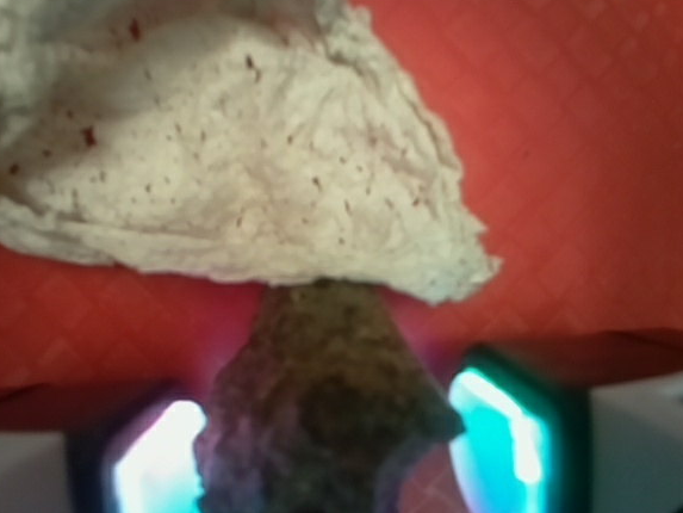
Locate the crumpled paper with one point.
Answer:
(203, 152)

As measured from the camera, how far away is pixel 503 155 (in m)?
0.096

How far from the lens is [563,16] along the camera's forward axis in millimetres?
97

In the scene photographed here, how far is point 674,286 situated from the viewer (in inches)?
4.00

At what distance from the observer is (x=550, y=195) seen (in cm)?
9.7

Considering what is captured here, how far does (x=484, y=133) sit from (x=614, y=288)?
52 millimetres

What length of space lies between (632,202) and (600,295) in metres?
0.026

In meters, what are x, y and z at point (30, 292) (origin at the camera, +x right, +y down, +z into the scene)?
(-0.070, 0.008, 0.082)

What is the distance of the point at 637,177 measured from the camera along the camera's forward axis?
0.100 metres

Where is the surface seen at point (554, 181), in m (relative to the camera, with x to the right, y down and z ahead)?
(0.053, -0.018, 0.097)

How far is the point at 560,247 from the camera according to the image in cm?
9.8

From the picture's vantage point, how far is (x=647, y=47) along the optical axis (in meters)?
0.100

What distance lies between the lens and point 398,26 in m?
0.092

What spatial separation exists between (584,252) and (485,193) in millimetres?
30

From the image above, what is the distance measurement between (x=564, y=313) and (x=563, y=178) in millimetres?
34

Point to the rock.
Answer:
(324, 414)
